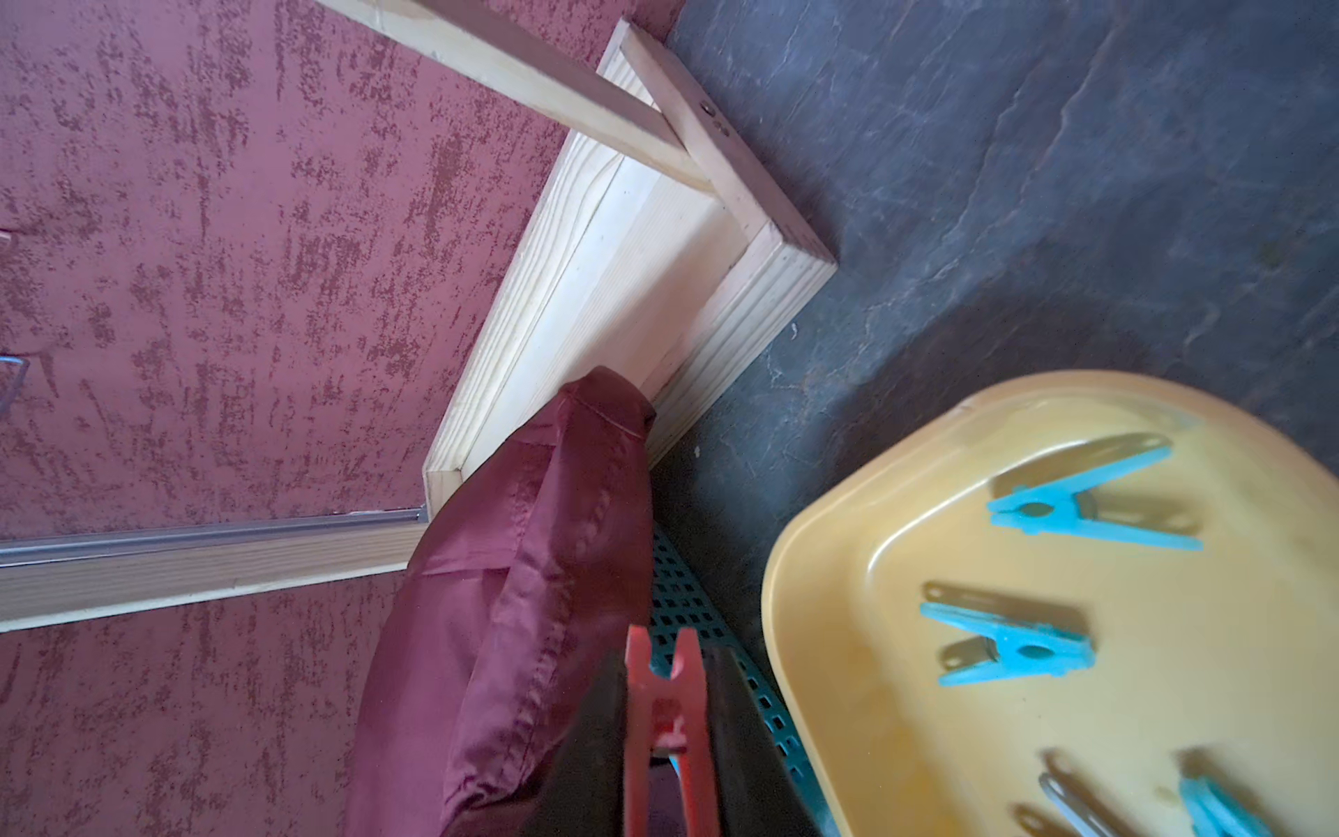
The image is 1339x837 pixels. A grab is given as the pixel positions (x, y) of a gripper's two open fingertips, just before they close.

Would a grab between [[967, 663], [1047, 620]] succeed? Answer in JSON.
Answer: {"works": false, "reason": "too_narrow"}

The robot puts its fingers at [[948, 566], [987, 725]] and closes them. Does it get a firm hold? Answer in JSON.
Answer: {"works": true}

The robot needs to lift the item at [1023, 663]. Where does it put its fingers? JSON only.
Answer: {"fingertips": [[989, 580], [1027, 711]]}

